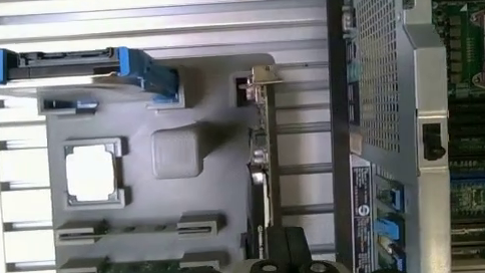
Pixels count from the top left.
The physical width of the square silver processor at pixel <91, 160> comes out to 2 in.
